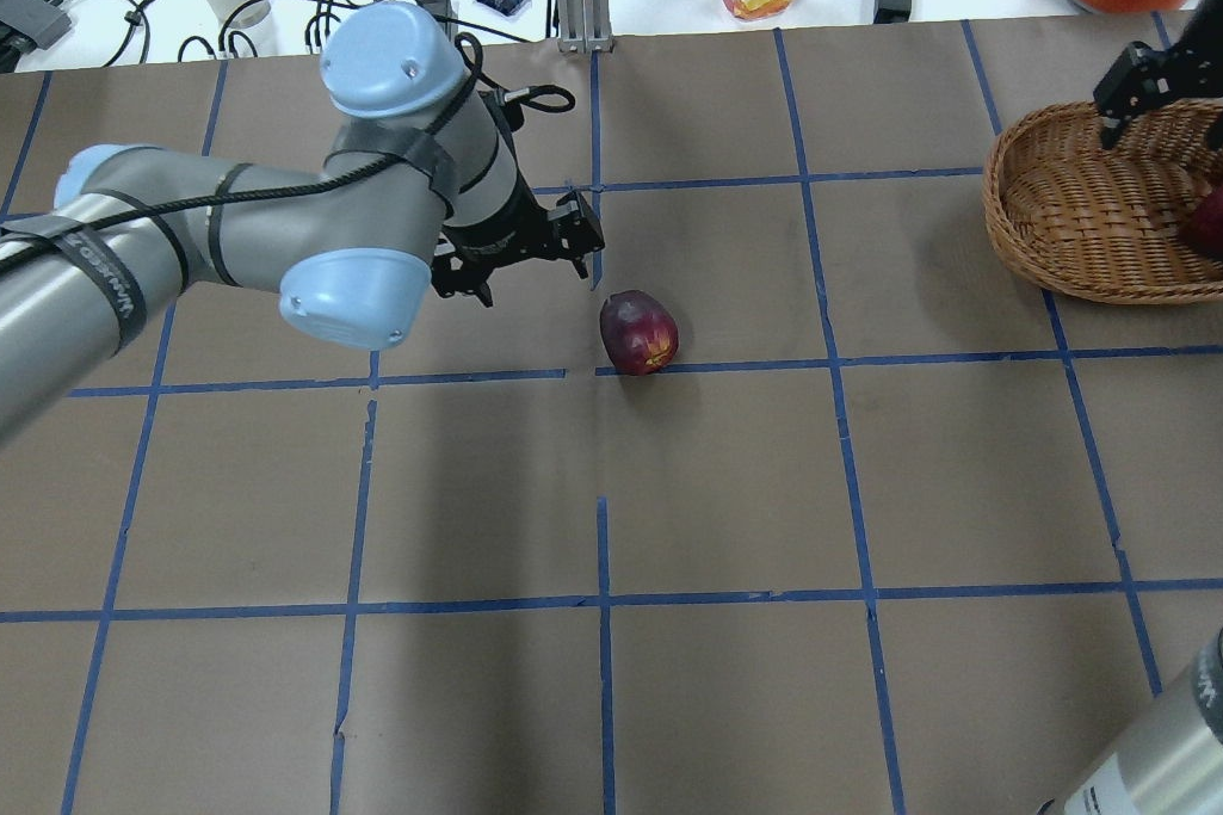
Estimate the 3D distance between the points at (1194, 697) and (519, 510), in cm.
57.6
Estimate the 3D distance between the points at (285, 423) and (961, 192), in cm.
78.7
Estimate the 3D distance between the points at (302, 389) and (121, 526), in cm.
22.1
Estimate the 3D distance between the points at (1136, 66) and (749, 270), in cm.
38.7
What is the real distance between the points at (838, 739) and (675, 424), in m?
0.324
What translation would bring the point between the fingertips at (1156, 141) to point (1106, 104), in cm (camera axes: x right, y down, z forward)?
-7.5, -1.8, -4.7
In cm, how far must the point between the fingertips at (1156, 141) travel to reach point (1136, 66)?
11.8
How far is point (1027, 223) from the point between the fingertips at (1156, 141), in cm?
16.3
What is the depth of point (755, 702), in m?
0.742
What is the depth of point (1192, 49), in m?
0.649
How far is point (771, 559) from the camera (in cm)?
79.5
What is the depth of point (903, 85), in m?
1.020
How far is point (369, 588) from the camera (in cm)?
80.3
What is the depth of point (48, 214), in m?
0.419
